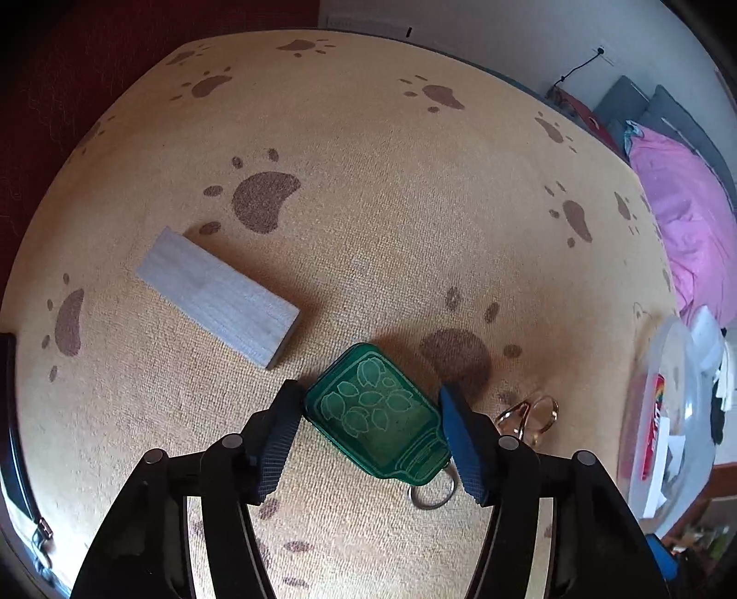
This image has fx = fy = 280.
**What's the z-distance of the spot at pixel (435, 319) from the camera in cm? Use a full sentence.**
The camera sees the spot at pixel (435, 319) at a depth of 14.3 cm.

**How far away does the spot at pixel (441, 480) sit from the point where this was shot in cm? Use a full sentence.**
From the viewpoint of this photo, the spot at pixel (441, 480) is 12.2 cm away.

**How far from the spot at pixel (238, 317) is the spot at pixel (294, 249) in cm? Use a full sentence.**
In the real scene, the spot at pixel (294, 249) and the spot at pixel (238, 317) are separated by 4.7 cm, point to point.

